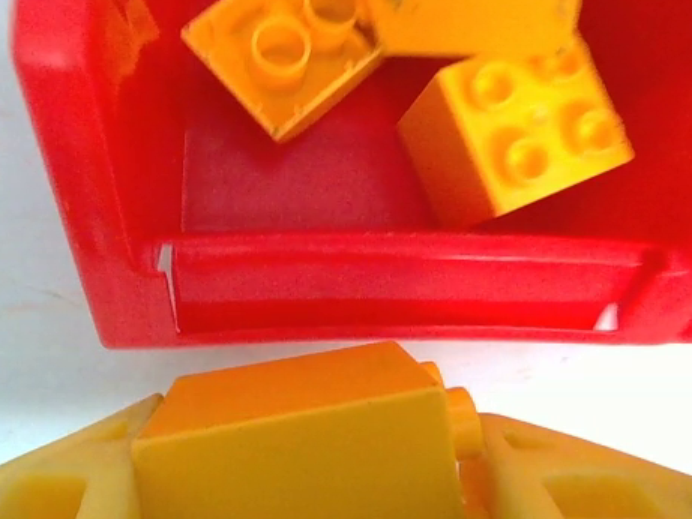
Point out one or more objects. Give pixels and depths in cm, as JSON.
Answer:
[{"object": "red wall", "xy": [410, 284], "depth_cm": 10.9}, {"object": "yellow-orange lego", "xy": [306, 480], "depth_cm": 7.3}]

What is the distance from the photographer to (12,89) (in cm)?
14.3

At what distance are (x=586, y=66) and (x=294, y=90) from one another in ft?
0.20

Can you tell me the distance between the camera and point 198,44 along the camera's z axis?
0.395 feet

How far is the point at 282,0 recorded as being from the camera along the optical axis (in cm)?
12.8

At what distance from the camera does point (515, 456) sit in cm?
7.6

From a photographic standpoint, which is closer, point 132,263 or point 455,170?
point 132,263

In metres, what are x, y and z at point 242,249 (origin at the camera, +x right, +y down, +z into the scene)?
(-0.017, -0.002, 0.098)

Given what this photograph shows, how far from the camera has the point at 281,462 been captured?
0.07 meters

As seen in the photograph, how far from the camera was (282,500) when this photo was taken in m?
0.07

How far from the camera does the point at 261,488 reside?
2.85 inches

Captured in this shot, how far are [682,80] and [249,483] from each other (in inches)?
4.14

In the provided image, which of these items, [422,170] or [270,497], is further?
[422,170]

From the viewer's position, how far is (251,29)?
12.6cm

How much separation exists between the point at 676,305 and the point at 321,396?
0.08 metres

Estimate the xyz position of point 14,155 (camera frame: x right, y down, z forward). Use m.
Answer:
(-0.083, -0.026, 0.142)

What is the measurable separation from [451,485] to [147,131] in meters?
0.07

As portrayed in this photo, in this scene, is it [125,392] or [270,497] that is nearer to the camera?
[270,497]
